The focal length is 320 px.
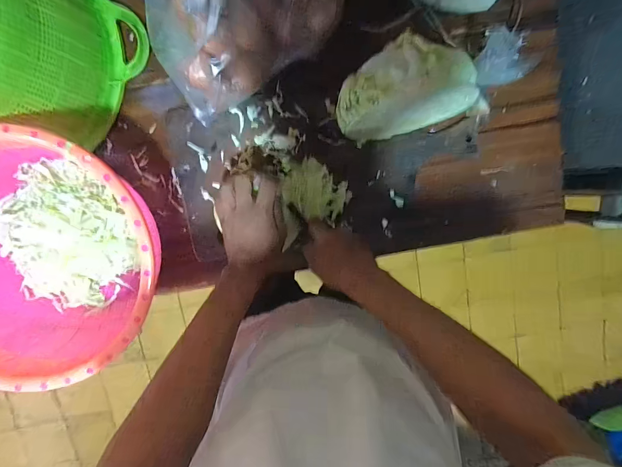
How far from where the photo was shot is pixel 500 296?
1.25m

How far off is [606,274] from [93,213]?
166.2 centimetres

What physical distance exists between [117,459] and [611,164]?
2.513ft

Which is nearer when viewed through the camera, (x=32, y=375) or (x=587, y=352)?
(x=32, y=375)

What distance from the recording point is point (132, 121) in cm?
50.3

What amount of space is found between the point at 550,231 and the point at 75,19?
62.39 inches

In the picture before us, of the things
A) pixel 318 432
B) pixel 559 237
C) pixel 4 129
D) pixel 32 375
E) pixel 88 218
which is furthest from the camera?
pixel 559 237

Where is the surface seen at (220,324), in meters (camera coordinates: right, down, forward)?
(-0.107, 0.108, 0.380)

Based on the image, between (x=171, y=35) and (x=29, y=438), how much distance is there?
5.707 feet

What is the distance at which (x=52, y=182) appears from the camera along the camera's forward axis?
0.45 meters

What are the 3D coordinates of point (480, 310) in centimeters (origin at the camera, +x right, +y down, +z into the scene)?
(68.0, 30.8, 128.9)

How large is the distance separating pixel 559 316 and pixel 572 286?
12.7 centimetres

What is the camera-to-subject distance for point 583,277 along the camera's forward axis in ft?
4.11

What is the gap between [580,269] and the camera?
49.67 inches

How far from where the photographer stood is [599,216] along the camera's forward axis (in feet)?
1.81

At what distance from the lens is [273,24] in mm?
423

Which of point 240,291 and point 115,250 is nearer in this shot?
point 240,291

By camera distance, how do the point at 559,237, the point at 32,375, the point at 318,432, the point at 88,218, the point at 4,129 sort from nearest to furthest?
the point at 318,432, the point at 4,129, the point at 32,375, the point at 88,218, the point at 559,237

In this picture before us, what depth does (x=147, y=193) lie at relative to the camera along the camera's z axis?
52.5cm

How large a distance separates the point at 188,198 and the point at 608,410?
5.970 ft

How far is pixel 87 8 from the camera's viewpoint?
17.57 inches

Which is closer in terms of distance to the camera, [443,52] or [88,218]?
[443,52]

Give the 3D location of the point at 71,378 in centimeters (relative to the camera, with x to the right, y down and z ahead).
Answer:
(-30.2, 18.2, 40.4)
